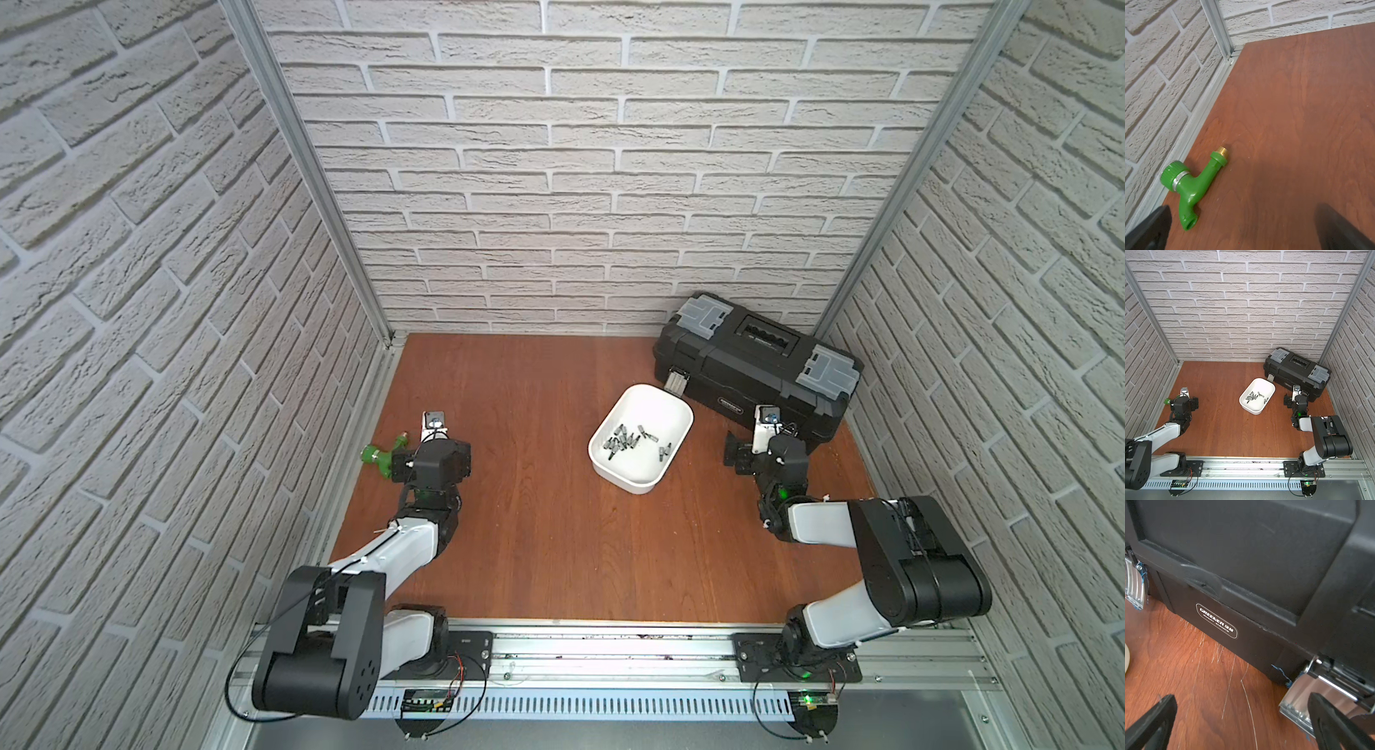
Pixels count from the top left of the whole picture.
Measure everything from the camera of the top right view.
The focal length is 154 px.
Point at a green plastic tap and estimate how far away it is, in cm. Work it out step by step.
Location: (1191, 183)
Endpoints: (1165, 168), (1207, 190)
Apparent span = √((1207 - 1165)² + (190 - 168)²) = 47 px
Physical span ≈ 7.2 cm
Depth = focal length × physical span / apparent span = 154 × 7.2 / 47 = 23.6 cm
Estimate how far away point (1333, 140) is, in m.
0.212
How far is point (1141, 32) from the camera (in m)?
0.270
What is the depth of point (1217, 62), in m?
0.461
